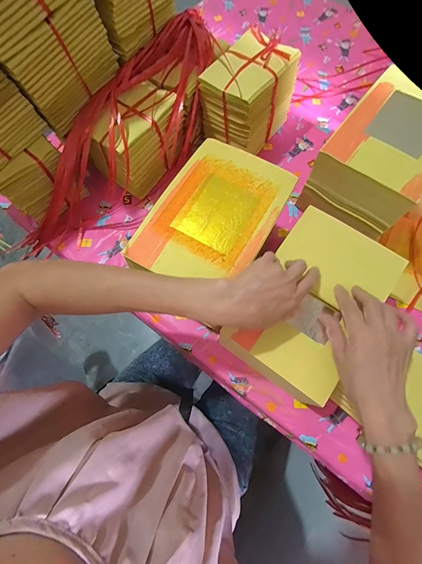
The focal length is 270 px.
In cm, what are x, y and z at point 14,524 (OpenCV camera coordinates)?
(-12.5, 15.3, 16.9)

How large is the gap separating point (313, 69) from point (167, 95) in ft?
1.422

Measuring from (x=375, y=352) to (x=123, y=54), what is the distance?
603 mm

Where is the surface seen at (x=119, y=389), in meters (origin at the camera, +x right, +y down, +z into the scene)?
(-0.177, 0.207, 0.515)

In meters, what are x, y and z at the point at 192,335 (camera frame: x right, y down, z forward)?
(-0.033, 0.097, 0.480)

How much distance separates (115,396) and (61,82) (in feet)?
1.757

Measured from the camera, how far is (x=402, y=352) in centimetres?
29.9

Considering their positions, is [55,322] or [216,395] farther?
[55,322]

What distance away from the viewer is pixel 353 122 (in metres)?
0.414

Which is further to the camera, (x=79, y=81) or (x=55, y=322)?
(x=55, y=322)

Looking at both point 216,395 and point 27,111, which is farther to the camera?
point 216,395

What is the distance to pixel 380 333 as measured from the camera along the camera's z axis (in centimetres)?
30.4

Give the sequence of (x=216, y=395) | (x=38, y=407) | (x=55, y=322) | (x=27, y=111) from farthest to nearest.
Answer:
(x=55, y=322), (x=216, y=395), (x=27, y=111), (x=38, y=407)

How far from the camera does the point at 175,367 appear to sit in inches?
24.94

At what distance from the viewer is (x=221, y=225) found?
36.7cm

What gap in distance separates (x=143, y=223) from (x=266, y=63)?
1.241 feet

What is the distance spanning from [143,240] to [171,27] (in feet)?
1.434

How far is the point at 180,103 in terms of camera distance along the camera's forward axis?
48.8cm

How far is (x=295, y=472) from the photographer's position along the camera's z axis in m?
0.831

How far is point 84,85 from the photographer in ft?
1.453

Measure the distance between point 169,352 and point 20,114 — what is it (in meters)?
0.525

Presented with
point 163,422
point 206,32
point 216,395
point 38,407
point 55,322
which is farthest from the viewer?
point 55,322

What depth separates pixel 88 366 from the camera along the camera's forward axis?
1170 millimetres
